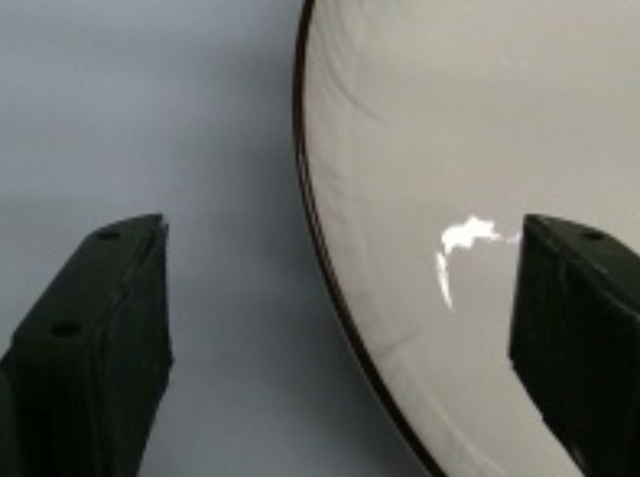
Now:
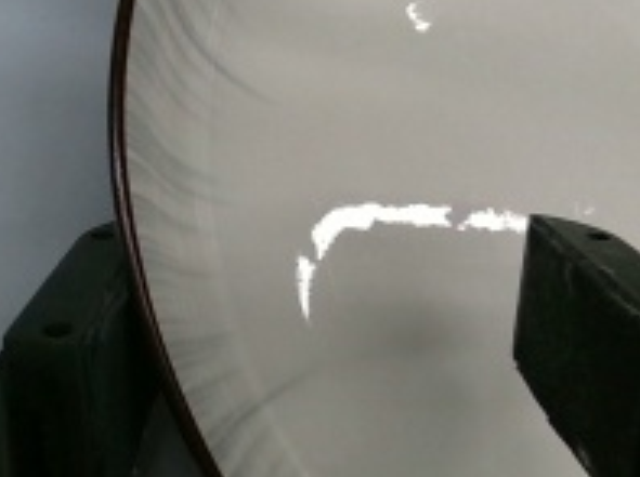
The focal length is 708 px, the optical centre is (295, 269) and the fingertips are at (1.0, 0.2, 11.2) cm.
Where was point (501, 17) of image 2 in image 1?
[564, 54]
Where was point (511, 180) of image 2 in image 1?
[578, 190]
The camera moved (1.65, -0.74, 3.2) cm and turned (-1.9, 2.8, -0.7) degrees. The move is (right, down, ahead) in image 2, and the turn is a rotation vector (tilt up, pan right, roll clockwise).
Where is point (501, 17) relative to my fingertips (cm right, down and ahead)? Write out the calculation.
Match in image 1: (564, 54)
Lens distortion: small
Corrected for the turn = (564, 54) rotated by (1.9, -2.8, 0.7) degrees = (530, 35)
Shift in x = 530 - 501 = 29 px
Pixels from centre = 530 - 295 = 235 px
Depth = (focal length × move right - pixels from centre × move ahead) / shift = (708 × 1.65 - 235 × 3.2) / 29 = (1168.2 - 752) / 29 = 416.2 / 29 = 14.4 cm
Right of the camera = (x - centre x) × depth / focal length = (501 - 295) × 14.4 / 708 = 4.2 cm
Down from the camera = (y - centre y) × depth / focal length = (17 - 269) × 14.4 / 708 = -5.1 cm
From the fingertips = (right, down, depth) - fingertips = (4.2, -5.1, 14.4) - (1.0, 0.2, 11.2) = (3.2, -5.3, 3.2) cm
Between the fingers? no
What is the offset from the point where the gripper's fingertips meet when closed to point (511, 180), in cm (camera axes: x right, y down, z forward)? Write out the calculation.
Match in image 1: (578, 190)
Lens distortion: small
Corrected for the turn = (578, 190) rotated by (1.9, -2.8, 0.7) degrees = (541, 171)
Shift in x = 541 - 511 = 30 px
Pixels from centre = 541 - 295 = 246 px
Depth = (focal length × move right - pixels from centre × move ahead) / shift = (708 × 1.65 - 246 × 3.2) / 30 = (1168.2 - 787.2) / 30 = 381 / 30 = 12.7 cm
Right of the camera = (x - centre x) × depth / focal length = (511 - 295) × 12.7 / 708 = 3.9 cm
Down from the camera = (y - centre y) × depth / focal length = (180 - 269) × 12.7 / 708 = -1.6 cm
From the fingertips = (right, down, depth) - fingertips = (3.9, -1.6, 12.7) - (1.0, 0.2, 11.2) = (2.9, -1.8, 1.5) cm
Between the fingers? no
